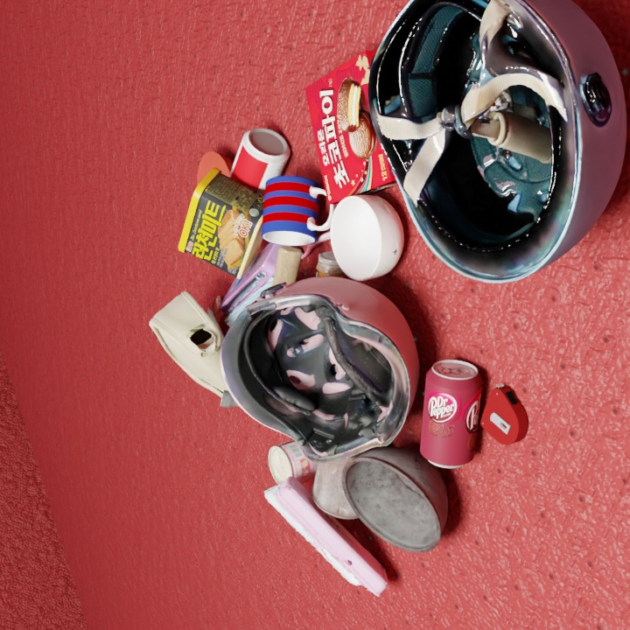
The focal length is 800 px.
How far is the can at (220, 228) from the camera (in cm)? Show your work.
Opposite edges: (239, 182), (206, 262)
Actual size ≈ 12.3 cm
Apparent size = √((239 − 206)² + (262 − 182)²) = 87 px
Depth = focal length × actual size / apparent size = 800 × 12.3 / 87 = 113.1 cm
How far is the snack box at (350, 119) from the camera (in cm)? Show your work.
Opposite edges: (341, 65), (362, 193)
Actual size ≈ 16.0 cm
Apparent size = √((362 − 341)² + (193 − 65)²) = 130 px
Depth = focal length × actual size / apparent size = 800 × 16.0 / 130 = 98.5 cm
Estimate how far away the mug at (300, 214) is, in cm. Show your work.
Opposite edges: (296, 176), (296, 246)
Actual size ≈ 9.4 cm
Apparent size = 246 − 176 = 70 px
Depth = focal length × actual size / apparent size = 800 × 9.4 / 70 = 107.4 cm
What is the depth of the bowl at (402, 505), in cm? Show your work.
Opposite edges: (404, 448), (405, 550)
Actual size ≈ 12.7 cm
Apparent size = √((405 − 404)² + (550 − 448)²) = 102 px
Depth = focal length × actual size / apparent size = 800 × 12.7 / 102 = 99.6 cm
